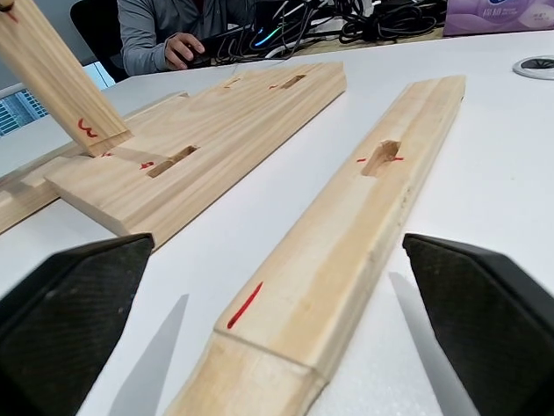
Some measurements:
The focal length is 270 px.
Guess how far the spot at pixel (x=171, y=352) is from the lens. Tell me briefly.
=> 10.4 cm or so.
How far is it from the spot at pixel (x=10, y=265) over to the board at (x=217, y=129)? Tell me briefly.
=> About 16.9 cm, straight-line.
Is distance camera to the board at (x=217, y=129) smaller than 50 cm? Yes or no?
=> yes
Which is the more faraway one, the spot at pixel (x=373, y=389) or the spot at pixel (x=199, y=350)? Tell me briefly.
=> Farther: the spot at pixel (x=199, y=350)
